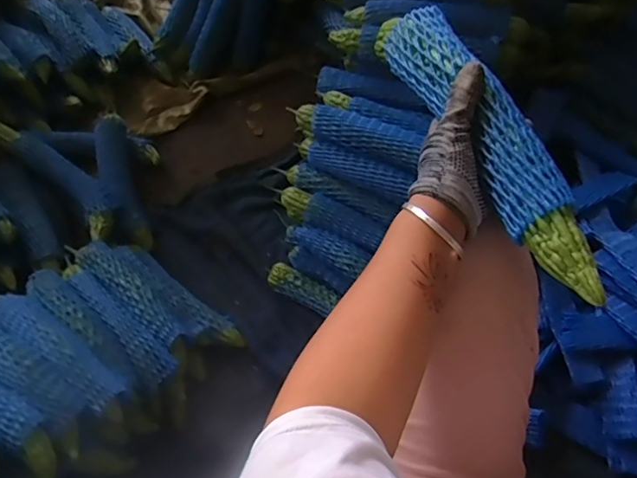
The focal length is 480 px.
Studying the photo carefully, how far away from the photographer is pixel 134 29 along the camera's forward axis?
1.19 m

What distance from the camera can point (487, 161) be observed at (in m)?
0.38

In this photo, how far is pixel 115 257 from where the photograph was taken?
2.669 feet

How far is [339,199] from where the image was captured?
0.81m

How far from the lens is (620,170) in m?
0.83

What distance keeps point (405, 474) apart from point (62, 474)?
43.4 centimetres

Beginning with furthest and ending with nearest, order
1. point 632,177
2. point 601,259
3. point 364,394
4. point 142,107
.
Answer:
1. point 142,107
2. point 632,177
3. point 601,259
4. point 364,394

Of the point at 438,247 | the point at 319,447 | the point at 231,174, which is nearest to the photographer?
the point at 319,447

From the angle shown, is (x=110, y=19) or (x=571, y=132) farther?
(x=110, y=19)

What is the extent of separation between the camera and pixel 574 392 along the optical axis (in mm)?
692

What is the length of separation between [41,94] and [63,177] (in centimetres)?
26.9

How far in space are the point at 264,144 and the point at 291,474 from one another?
87.5 cm

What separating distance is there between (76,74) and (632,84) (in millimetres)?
1145

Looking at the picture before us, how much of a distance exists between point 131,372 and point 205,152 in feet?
1.72

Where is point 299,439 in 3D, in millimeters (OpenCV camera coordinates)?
(-10, 106, 249)

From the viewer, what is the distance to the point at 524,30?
2.608ft

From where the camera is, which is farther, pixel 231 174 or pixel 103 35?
pixel 103 35

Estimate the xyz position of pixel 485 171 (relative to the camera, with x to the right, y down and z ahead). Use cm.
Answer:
(13.4, -5.4, 38.1)

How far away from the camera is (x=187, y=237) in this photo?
935 mm

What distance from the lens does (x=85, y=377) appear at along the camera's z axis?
63.9cm

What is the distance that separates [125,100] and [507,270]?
0.99 meters

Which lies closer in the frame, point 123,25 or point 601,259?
point 601,259

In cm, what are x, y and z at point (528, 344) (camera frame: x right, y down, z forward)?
(19.3, 9.7, 42.4)
